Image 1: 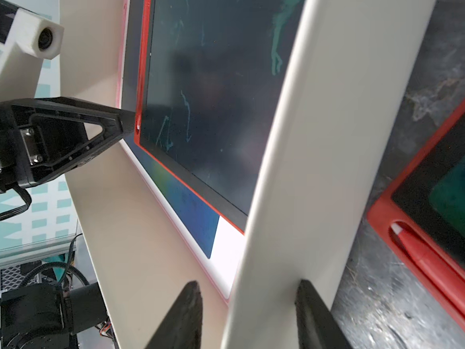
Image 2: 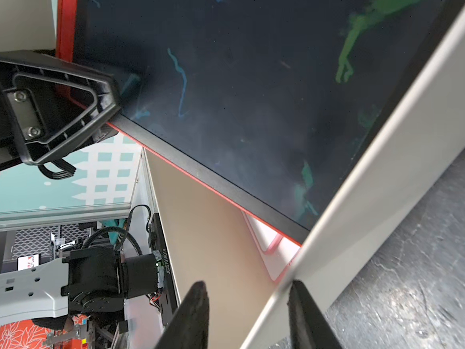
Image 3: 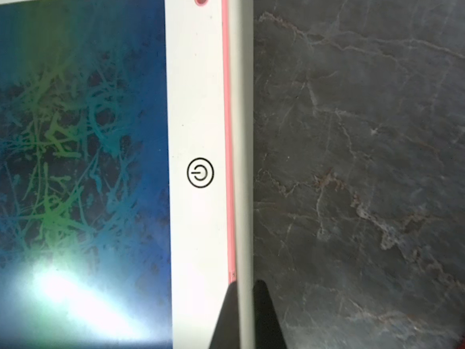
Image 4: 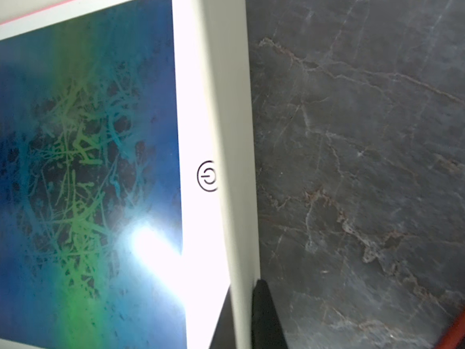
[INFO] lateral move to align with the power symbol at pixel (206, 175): Left by 0.8 in.
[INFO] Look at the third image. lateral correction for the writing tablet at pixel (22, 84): Left.
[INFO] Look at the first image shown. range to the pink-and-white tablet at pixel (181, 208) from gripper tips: 5.8 in.
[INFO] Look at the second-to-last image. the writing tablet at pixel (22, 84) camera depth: 5.4 in.
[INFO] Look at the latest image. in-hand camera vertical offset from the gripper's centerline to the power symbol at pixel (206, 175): Up by 0.9 in.
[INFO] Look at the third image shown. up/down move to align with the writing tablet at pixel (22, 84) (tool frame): Up by 2.2 in.
